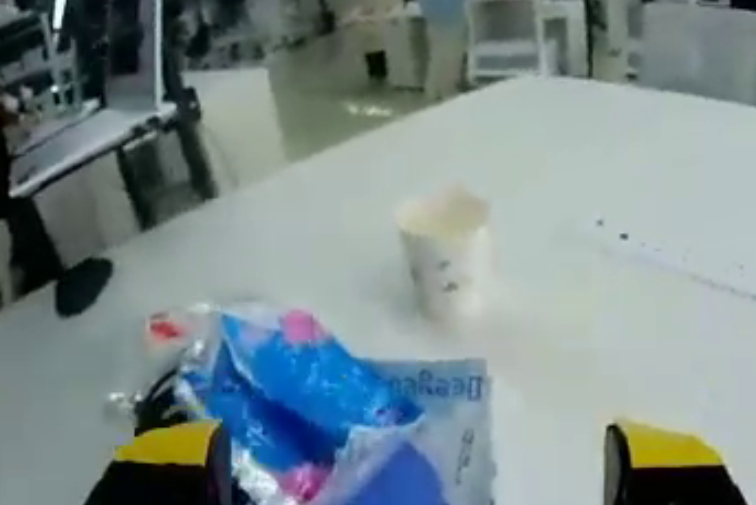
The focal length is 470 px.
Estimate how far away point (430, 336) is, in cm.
33.7
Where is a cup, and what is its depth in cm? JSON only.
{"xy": [446, 248], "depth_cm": 31.0}
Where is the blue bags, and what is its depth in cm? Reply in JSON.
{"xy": [338, 466], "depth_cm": 19.7}
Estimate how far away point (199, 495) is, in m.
0.07
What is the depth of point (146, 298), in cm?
43.3
